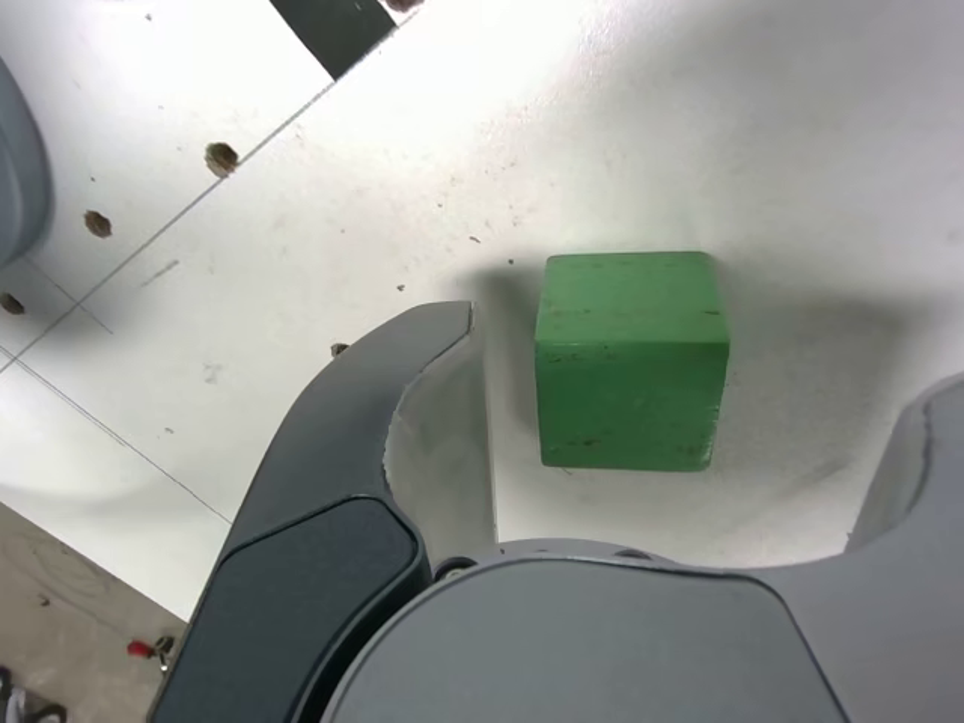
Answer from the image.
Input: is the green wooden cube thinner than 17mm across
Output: Nope.
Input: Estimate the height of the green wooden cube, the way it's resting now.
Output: 45mm.
